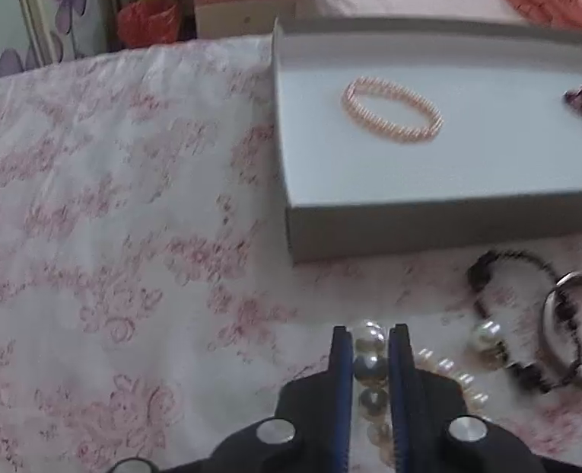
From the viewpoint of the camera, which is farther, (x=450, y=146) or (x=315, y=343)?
(x=450, y=146)

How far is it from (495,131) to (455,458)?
0.254 meters

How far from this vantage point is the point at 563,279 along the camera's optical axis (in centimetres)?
18.7

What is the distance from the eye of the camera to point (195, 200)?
0.243 metres

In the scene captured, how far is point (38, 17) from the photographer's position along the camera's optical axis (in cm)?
119.0

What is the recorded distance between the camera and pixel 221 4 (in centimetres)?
173.1

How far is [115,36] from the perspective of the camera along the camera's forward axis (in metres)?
1.954

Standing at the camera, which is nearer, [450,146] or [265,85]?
[450,146]

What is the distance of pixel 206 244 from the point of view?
0.222m

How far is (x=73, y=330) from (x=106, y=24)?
80.95 inches

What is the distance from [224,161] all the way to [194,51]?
158 mm

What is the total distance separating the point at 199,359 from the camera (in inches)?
7.14

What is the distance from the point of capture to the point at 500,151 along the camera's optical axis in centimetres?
26.0

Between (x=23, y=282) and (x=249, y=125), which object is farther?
(x=249, y=125)

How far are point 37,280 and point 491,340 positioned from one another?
21.3cm

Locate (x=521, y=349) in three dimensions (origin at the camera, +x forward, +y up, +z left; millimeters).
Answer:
(173, -48, -94)

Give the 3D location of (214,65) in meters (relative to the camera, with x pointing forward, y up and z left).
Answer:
(0.346, 0.131, 0.063)
